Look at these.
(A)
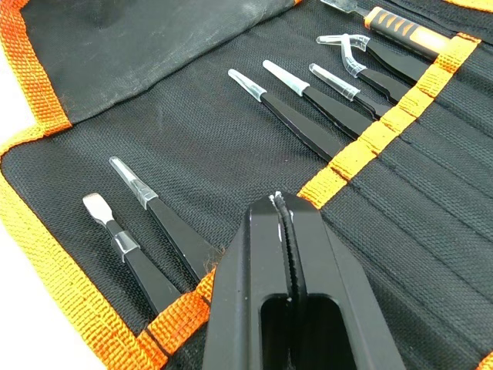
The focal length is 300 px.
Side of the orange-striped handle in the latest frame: right.
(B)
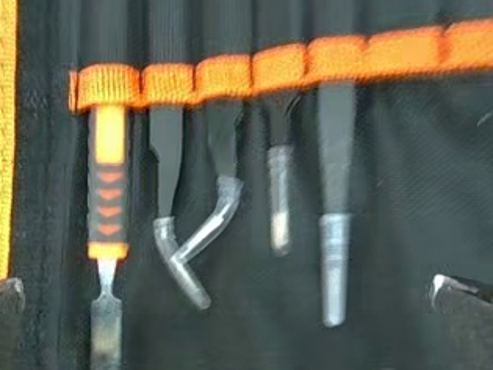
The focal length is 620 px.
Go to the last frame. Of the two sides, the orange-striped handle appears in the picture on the left.
